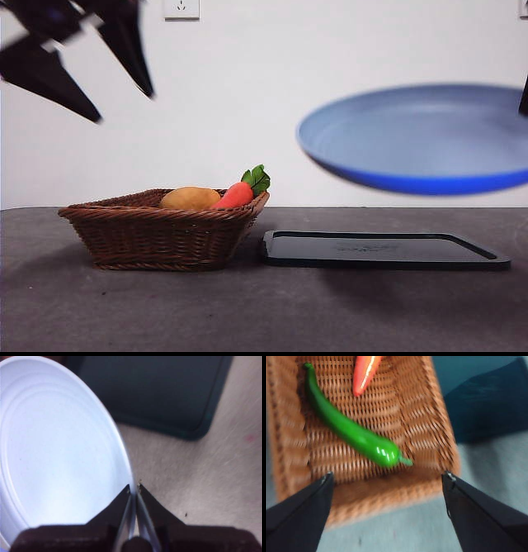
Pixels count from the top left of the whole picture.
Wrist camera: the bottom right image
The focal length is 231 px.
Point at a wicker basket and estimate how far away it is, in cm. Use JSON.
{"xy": [431, 419], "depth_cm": 29.2}
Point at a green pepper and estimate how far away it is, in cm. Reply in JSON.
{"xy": [352, 433], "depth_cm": 26.3}
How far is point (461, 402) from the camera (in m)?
0.38
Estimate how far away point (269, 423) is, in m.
0.22
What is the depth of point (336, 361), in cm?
31.5
